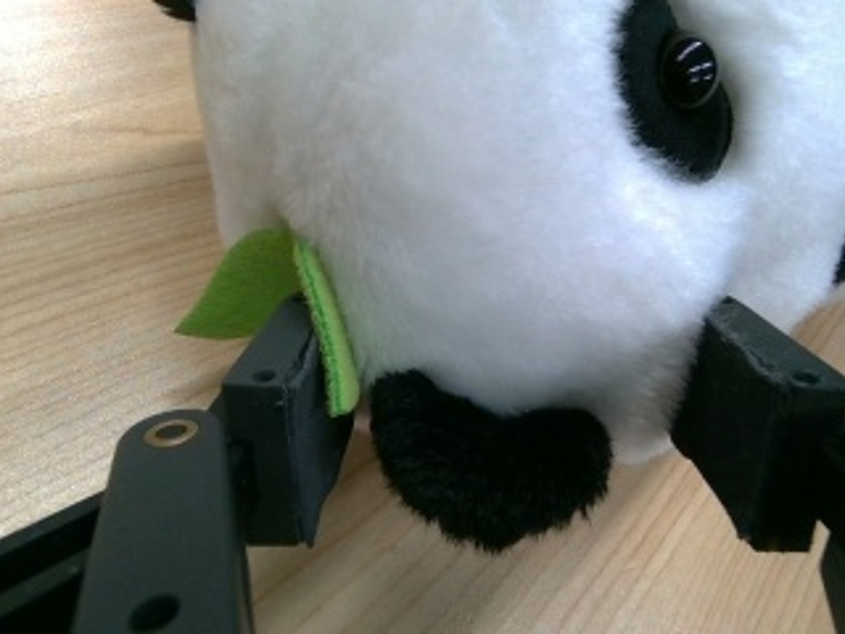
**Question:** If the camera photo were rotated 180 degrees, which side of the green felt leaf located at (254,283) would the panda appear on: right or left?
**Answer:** left

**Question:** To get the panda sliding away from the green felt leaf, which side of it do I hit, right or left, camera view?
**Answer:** left

